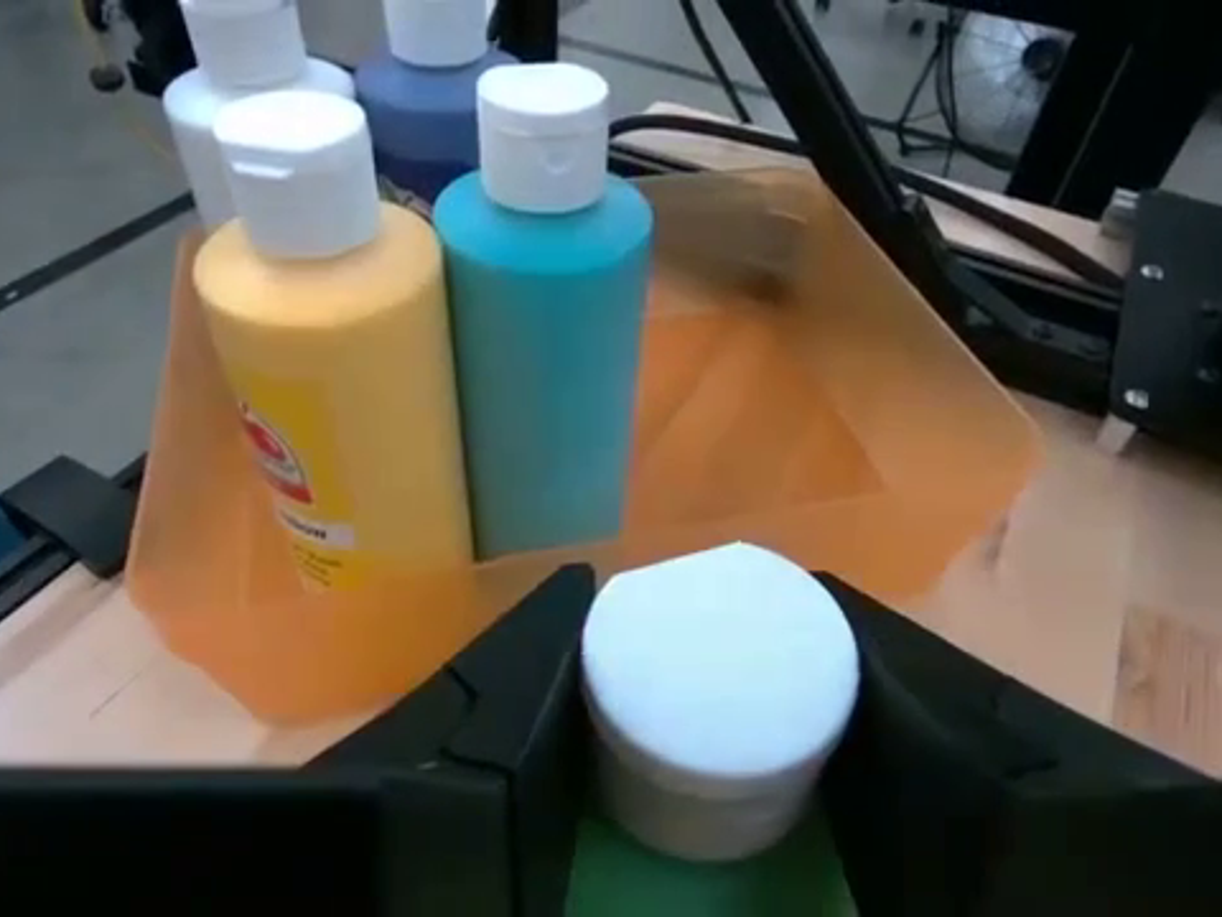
width of the white cap at pixel (294,136) (inches)	1
the bottle at pixel (543,220) camera depth (inches)	7
camera-to-white cap at pixel (294,136) distance (inches)	6
